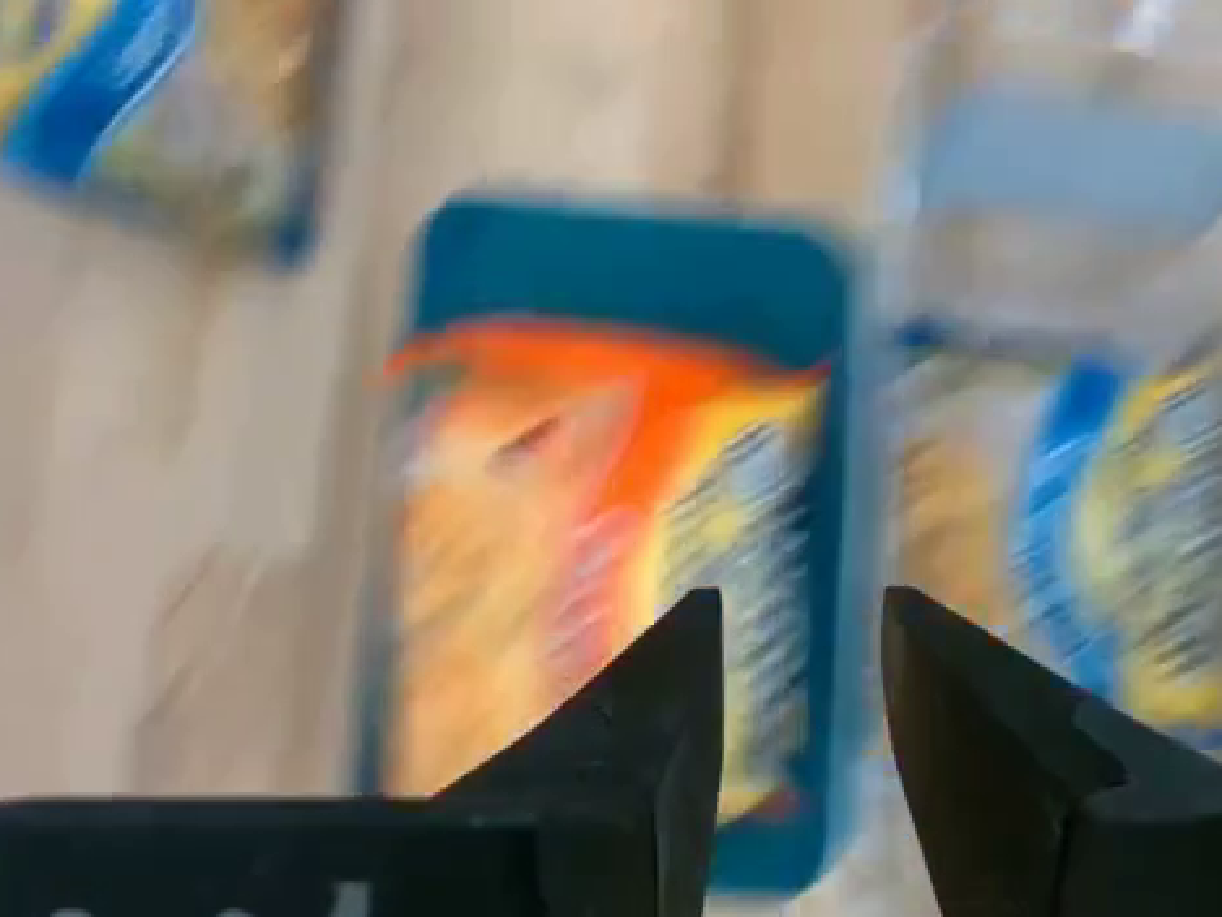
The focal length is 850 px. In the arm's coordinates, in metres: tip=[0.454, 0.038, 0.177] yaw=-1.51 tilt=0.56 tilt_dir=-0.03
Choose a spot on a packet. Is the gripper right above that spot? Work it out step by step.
Packet: at (608, 454)
Where the gripper would land: (751, 630)
Error right in the image ≈ -0.037 m
Error up in the image ≈ 0.043 m
Image right, in the arm's axes = (cos(yaw), sin(yaw)) = (cos(-1.51), sin(-1.51)) = (0.061, -0.998)
Image up, in the arm's axes = (-sin(yaw), cos(yaw)) = (0.998, 0.061)
Move = error right × image right + error up × image up = -0.037 × (0.061, -0.998) + 0.043 × (0.998, 0.061) = (0.041, 0.040) m
Goal = tip + move = (0.454, 0.038) + (0.041, 0.040) = (0.495, 0.078) m
Length of the move = √(0.041² + 0.040²) = 0.057 m
Lined up (within 0.02 m)? 0.057 ≥ 0.02, so no
